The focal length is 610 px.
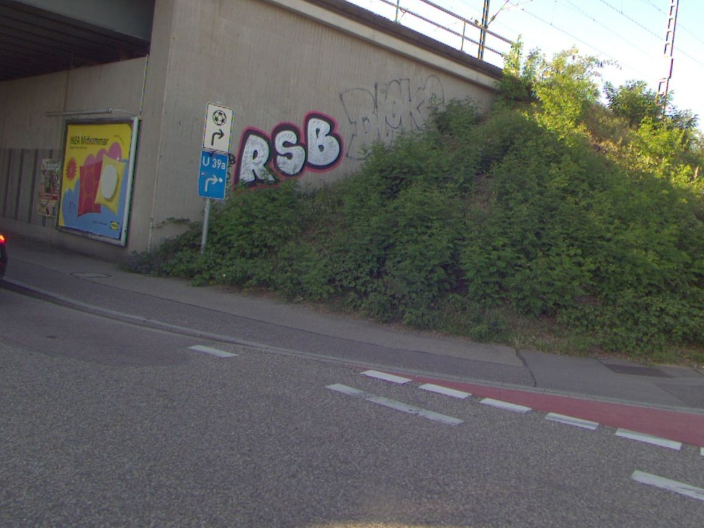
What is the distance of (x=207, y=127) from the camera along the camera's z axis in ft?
41.3

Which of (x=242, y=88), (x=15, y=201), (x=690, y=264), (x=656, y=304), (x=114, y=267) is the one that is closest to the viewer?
(x=656, y=304)

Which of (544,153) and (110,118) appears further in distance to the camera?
(110,118)

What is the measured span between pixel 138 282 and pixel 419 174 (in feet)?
19.5

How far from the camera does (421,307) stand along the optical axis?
9870 millimetres

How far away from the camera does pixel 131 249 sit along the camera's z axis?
13974mm

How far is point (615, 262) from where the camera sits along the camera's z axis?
33.7 ft

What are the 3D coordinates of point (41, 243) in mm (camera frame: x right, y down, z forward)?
(-8276, -553, 17659)

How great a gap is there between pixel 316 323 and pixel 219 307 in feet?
5.15

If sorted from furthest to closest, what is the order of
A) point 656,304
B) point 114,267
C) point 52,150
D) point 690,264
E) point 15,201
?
point 15,201
point 52,150
point 114,267
point 690,264
point 656,304

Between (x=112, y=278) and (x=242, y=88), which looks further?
(x=242, y=88)

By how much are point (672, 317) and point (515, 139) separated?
6068 millimetres

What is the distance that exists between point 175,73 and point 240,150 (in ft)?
6.67

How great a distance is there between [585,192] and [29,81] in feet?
53.0

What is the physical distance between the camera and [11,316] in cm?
849

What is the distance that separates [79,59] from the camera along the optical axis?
689 inches

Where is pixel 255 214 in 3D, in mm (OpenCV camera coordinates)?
(-1939, -992, 12847)

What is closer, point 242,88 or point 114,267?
point 114,267

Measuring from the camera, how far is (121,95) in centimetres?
1466

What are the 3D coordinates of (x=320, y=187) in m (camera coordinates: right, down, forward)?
(-0.76, -1.87, 15.68)

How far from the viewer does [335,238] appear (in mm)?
12849

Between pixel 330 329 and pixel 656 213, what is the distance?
674 cm

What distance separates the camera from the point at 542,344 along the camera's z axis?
29.9ft
